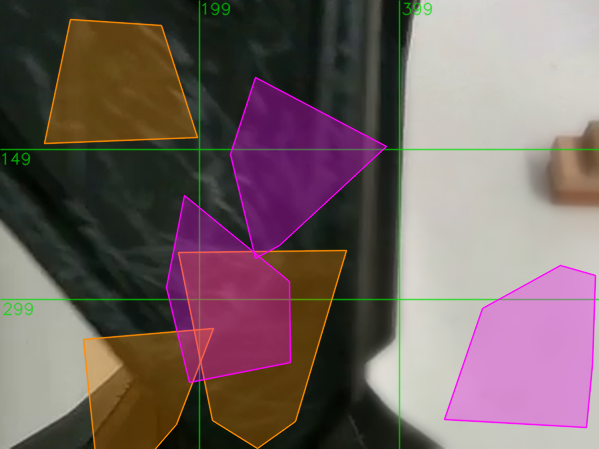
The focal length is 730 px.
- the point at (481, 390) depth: 37.8 cm
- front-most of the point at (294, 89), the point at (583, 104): The point at (294, 89)
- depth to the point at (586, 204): 43.8 cm
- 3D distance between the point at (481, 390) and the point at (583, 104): 21.6 cm
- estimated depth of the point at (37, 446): 9.3 cm
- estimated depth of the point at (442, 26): 52.6 cm
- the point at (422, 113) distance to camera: 48.2 cm
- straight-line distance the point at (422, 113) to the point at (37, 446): 41.7 cm
